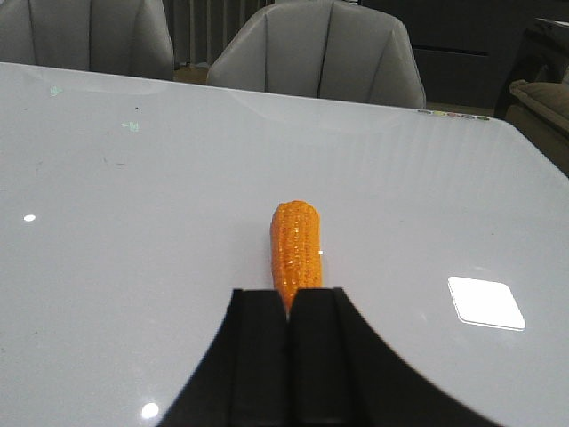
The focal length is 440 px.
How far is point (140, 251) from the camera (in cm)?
40.0
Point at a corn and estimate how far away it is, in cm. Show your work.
Position in the image: (296, 249)
Opposite edges: (271, 258), (321, 255)
Size in pixels = √((321 − 271)² + (258 − 255)²) = 50 px
True size ≈ 4.1 cm
Distance from the camera = focal length × true size / size in pixels = 440 × 4.1 / 50 = 36.1 cm
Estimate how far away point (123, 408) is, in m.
0.27
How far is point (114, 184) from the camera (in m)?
0.50
